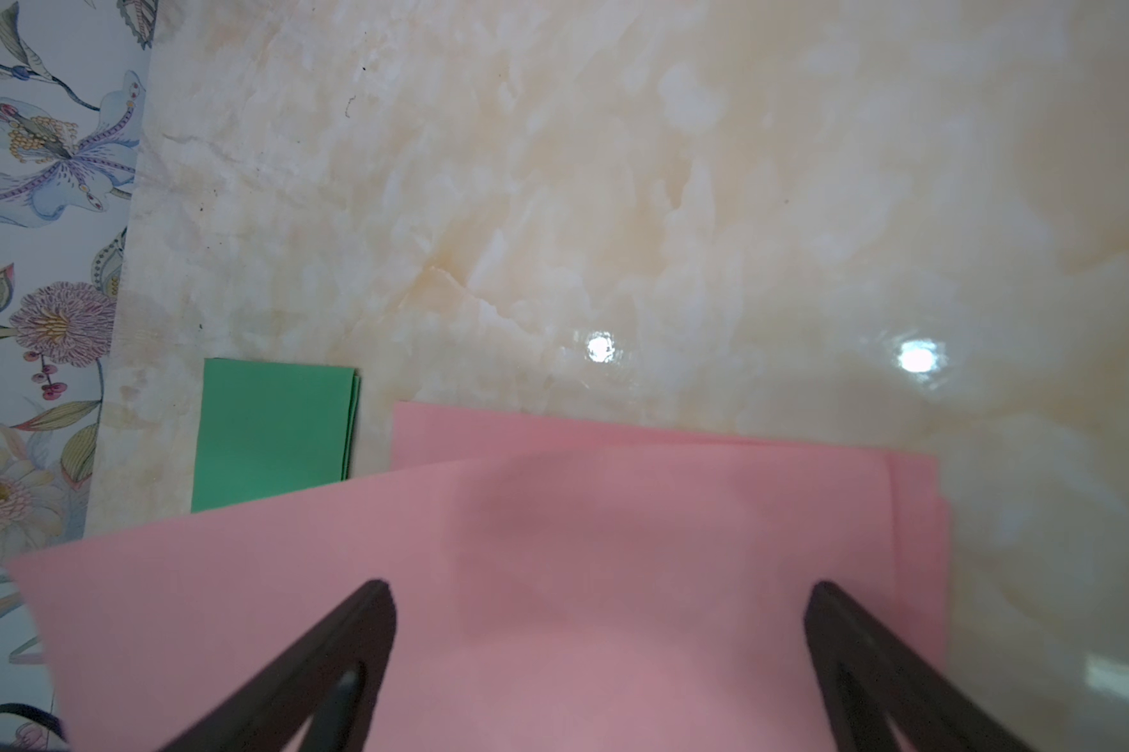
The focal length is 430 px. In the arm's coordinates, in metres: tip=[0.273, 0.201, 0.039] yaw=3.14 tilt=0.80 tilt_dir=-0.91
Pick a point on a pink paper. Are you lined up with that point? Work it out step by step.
Pink paper: pixel (603, 581)
Where the gripper would land, going straight down: (655, 578)
Error right in the picture ≈ -0.017 m
Error up in the picture ≈ -0.004 m
Picture right, in the arm's axes = (cos(yaw), sin(yaw)) = (cos(3.14), sin(3.14)) = (-1.000, 0.002)
Picture up, in the arm's axes = (-sin(yaw), cos(yaw)) = (-0.002, -1.000)
Move = error right × picture right + error up × picture up = -0.017 × (-1.000, 0.002) + (-0.004) × (-0.002, -1.000) = (0.017, 0.004) m
Goal = tip + move = (0.273, 0.201) + (0.017, 0.004) = (0.290, 0.205) m
Distance to move = √(0.017² + 0.004²) = 0.017 m
Lined up (within 0.02 m)? 0.017 < 0.02, so yes
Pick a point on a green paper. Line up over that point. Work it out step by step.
Green paper: pixel (275, 411)
Where the gripper would land, going straight down: (655, 578)
Error right in the picture ≈ -0.235 m
Error up in the picture ≈ 0.047 m
Picture right, in the arm's axes = (cos(yaw), sin(yaw)) = (cos(3.14), sin(3.14)) = (-1.000, 0.002)
Picture up, in the arm's axes = (-sin(yaw), cos(yaw)) = (-0.002, -1.000)
Move = error right × picture right + error up × picture up = -0.235 × (-1.000, 0.002) + 0.047 × (-0.002, -1.000) = (0.235, -0.047) m
Goal = tip + move = (0.273, 0.201) + (0.235, -0.047) = (0.508, 0.154) m
Distance to move = √(0.235² + (-0.047)²) = 0.240 m
Lined up already (within 0.02 m)? 0.240 ≥ 0.02, so no
